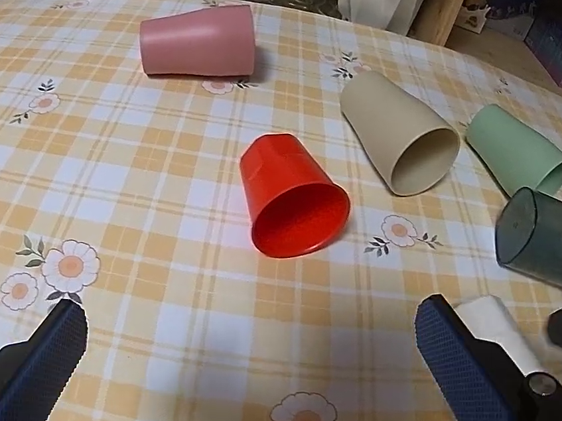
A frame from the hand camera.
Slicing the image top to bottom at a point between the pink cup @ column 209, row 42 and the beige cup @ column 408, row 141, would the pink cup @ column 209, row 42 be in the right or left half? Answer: left
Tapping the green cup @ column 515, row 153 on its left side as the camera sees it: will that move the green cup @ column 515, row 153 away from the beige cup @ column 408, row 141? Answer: yes
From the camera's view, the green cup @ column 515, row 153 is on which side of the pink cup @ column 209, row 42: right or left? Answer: right
